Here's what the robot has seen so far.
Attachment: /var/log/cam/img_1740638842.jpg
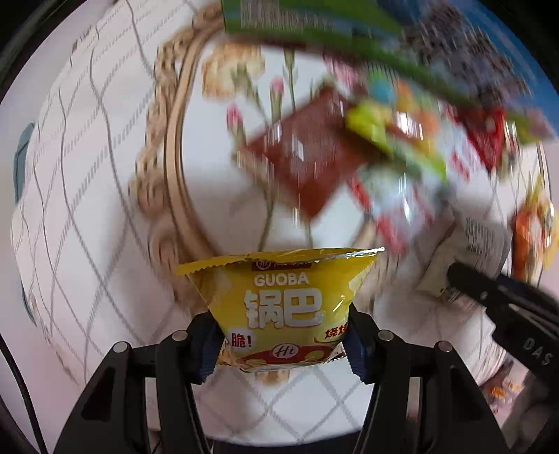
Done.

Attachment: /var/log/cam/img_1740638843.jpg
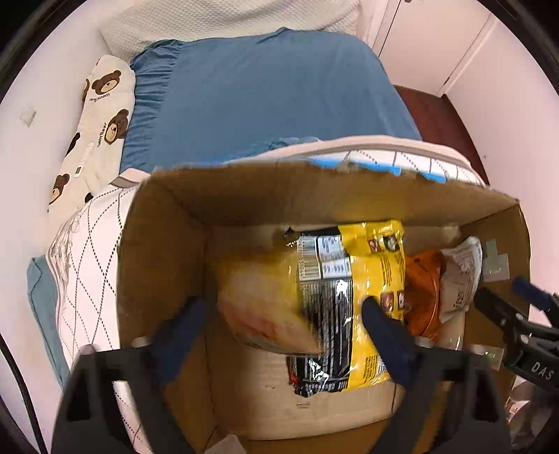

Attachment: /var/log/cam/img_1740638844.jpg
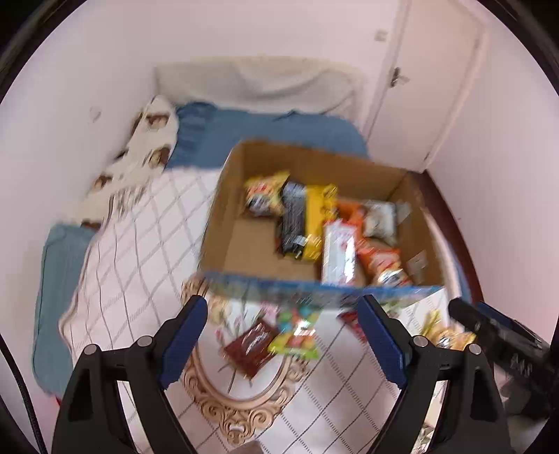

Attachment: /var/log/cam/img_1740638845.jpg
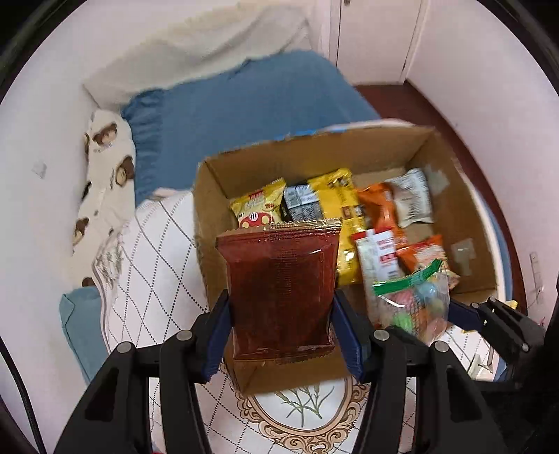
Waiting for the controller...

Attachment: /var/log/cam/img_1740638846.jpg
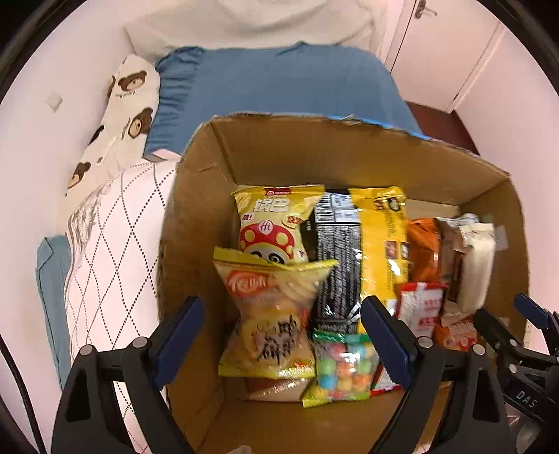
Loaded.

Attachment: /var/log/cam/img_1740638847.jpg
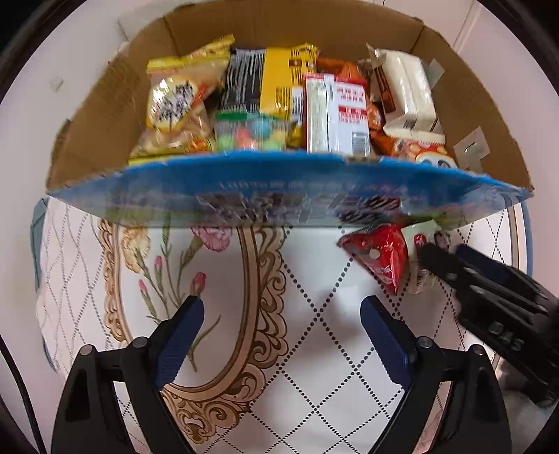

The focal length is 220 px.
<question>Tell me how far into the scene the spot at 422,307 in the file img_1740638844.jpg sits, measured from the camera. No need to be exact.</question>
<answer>32 cm, roughly.</answer>
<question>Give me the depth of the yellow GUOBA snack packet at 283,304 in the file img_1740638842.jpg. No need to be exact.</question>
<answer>About 8 cm from the camera.</answer>
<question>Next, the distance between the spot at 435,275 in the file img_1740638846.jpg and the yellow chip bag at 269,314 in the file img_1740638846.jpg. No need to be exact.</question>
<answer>Estimated: 17 cm.</answer>
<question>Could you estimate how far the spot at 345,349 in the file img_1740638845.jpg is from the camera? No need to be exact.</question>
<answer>That's 8 cm.</answer>
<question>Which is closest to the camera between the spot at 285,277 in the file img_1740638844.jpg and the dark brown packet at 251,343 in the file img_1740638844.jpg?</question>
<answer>The dark brown packet at 251,343 in the file img_1740638844.jpg.</answer>
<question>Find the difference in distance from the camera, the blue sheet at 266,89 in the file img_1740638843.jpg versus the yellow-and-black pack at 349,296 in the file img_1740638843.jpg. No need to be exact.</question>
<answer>51 cm more distance.</answer>
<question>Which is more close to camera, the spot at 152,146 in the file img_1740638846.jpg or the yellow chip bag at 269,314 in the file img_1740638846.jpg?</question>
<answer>the yellow chip bag at 269,314 in the file img_1740638846.jpg</answer>
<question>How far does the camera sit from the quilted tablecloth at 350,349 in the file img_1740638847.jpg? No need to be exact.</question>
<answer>Roughly 15 cm.</answer>
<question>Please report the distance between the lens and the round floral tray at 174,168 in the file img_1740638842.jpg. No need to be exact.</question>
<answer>10 cm.</answer>
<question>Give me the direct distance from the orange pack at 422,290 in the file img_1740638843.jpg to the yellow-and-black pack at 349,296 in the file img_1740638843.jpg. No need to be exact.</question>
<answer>About 8 cm apart.</answer>
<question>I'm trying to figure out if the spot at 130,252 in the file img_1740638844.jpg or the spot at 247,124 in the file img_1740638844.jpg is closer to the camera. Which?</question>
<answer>I'd say the spot at 130,252 in the file img_1740638844.jpg.</answer>
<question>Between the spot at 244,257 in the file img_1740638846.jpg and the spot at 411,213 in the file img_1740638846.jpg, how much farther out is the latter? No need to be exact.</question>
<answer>Close to 8 cm.</answer>
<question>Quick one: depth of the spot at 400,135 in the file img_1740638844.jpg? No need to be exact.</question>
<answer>That's 160 cm.</answer>
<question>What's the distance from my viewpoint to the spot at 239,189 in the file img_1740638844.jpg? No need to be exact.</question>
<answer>37 cm, roughly.</answer>
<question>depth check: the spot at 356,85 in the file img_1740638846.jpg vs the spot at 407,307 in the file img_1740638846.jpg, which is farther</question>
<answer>The spot at 356,85 in the file img_1740638846.jpg, it's more distant.</answer>
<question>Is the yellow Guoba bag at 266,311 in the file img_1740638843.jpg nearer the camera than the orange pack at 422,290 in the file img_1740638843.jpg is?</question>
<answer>yes</answer>
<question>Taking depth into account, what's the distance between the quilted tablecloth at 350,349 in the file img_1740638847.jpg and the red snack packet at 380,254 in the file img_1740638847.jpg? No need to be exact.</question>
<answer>Around 8 cm, point to point.</answer>
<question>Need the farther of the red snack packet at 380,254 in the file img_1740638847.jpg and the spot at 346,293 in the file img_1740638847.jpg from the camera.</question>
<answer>Looks like the spot at 346,293 in the file img_1740638847.jpg.</answer>
